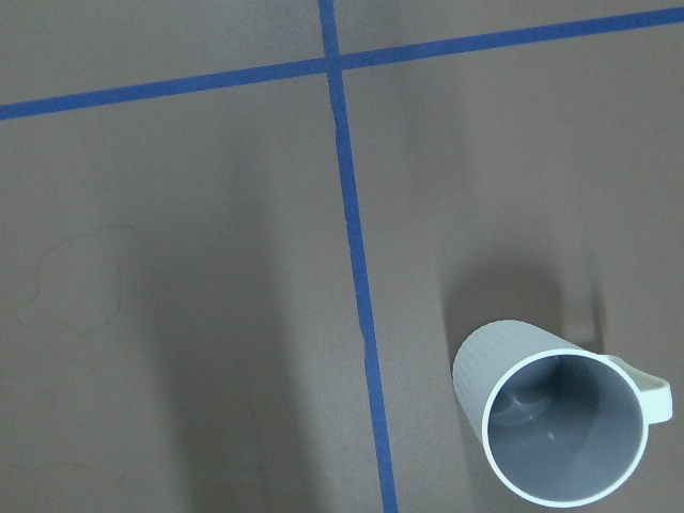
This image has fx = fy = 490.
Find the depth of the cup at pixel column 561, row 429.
0.321 meters from the camera.
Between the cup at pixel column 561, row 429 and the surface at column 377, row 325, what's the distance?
Estimated: 0.137 meters.
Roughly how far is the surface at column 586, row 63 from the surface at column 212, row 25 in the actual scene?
0.259 meters or so.
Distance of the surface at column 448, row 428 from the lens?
The surface at column 448, row 428 sits about 0.354 meters away.
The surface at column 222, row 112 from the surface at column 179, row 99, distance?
Approximately 0.032 meters.
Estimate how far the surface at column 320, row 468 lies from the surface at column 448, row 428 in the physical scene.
0.097 meters or so.
